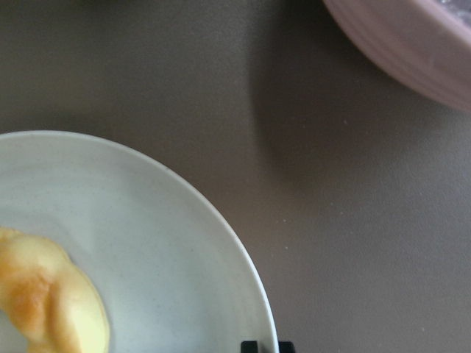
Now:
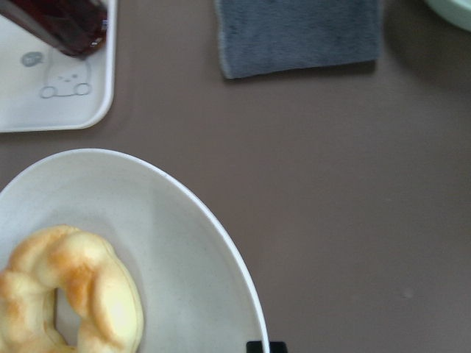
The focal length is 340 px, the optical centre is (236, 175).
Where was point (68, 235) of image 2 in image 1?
moved
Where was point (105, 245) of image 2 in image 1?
moved
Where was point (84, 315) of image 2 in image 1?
moved
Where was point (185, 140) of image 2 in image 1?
out of view
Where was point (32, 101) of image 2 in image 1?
out of view
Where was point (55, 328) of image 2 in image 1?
out of view
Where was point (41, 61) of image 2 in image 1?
out of view
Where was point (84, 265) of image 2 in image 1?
moved
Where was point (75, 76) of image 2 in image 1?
out of view
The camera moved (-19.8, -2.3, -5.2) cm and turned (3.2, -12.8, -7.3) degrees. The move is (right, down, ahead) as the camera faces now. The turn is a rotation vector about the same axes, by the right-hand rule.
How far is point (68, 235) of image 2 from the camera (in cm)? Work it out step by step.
Match in image 1: it moved, so can't triangulate
Estimated depth ≈ 17.5 cm
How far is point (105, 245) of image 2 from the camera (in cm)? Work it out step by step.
Match in image 1: it moved, so can't triangulate
Estimated depth ≈ 17.6 cm
